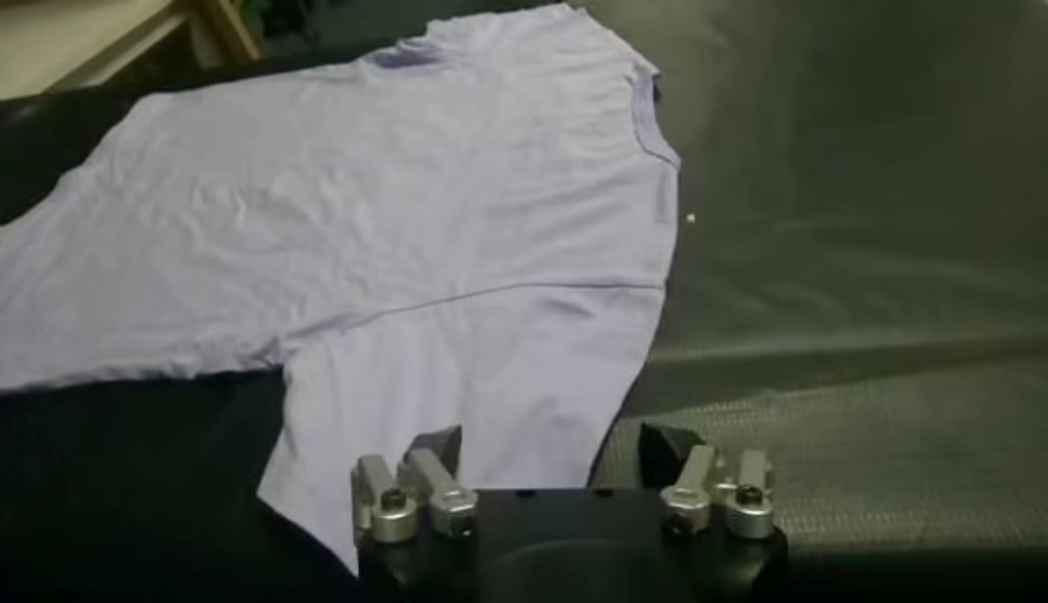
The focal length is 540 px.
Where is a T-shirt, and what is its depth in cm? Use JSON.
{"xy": [428, 213], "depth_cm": 37.7}
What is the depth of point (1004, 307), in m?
0.251
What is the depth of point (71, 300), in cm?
37.9
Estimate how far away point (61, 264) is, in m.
0.416
